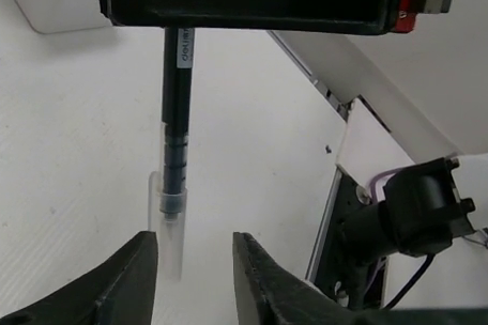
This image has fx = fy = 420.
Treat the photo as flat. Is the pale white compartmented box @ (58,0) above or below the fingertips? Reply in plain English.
In the photo, the pale white compartmented box @ (58,0) is above the fingertips.
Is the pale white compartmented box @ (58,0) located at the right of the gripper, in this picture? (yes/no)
No.
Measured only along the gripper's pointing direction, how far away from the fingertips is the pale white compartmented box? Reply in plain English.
245 mm forward.
